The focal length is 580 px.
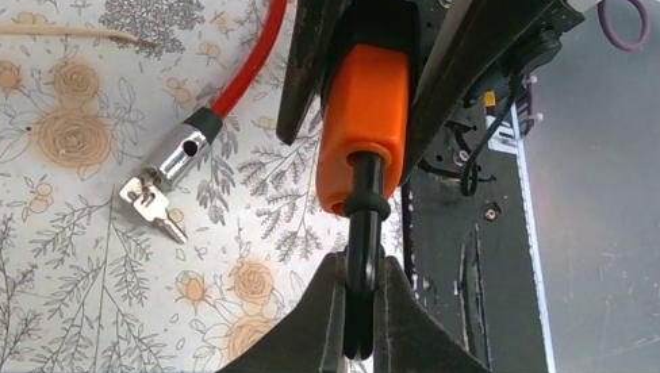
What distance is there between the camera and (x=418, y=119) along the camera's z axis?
143 millimetres

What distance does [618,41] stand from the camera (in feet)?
2.013

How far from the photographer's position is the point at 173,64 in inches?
16.49

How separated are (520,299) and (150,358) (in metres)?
0.285

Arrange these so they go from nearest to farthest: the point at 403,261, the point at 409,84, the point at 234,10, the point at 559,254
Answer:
the point at 409,84 < the point at 403,261 < the point at 234,10 < the point at 559,254

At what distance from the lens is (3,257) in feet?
1.074

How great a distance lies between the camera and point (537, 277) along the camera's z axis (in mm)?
479

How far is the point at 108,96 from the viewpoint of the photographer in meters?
0.390

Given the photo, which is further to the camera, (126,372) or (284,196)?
(284,196)

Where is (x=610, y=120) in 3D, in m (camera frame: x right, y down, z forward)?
(0.307, -0.072, 0.613)

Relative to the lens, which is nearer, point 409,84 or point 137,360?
point 409,84

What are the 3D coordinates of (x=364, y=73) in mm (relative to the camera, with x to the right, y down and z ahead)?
(8, -26, 134)

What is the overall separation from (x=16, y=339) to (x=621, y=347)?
18.01 inches

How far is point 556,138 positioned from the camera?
56.2 centimetres

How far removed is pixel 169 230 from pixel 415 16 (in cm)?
26.3

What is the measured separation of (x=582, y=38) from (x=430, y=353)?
0.665 meters

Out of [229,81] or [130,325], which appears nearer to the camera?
[130,325]

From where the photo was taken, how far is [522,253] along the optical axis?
48.3 cm

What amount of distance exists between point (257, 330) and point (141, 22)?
232 millimetres

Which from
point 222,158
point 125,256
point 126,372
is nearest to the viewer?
point 126,372

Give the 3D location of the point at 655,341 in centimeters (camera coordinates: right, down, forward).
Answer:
(29.8, 14.2, 50.9)

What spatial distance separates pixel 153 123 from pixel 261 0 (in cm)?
14.9

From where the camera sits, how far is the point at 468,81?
5.26 inches
